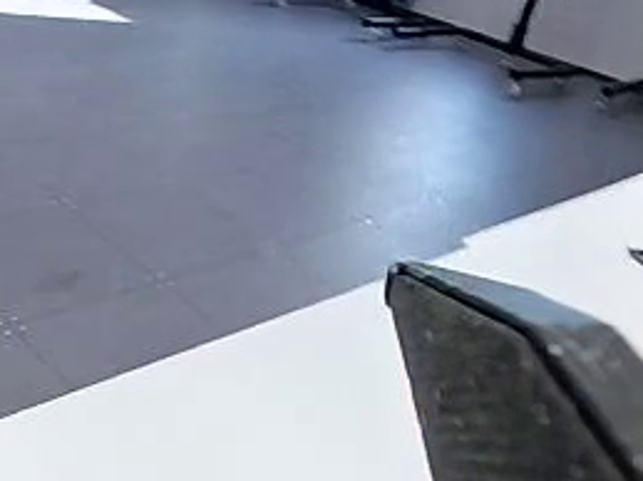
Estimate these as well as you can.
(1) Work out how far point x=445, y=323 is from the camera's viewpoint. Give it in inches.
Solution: Approximately 3.5 inches
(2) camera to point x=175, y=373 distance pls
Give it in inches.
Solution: Approximately 23.7 inches
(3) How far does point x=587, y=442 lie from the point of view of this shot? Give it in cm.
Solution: Approximately 6.5 centimetres
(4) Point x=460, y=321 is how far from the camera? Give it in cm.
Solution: Approximately 8.5 centimetres
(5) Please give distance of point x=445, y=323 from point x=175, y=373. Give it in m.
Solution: Approximately 0.541 metres
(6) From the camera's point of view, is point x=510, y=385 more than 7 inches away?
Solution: No
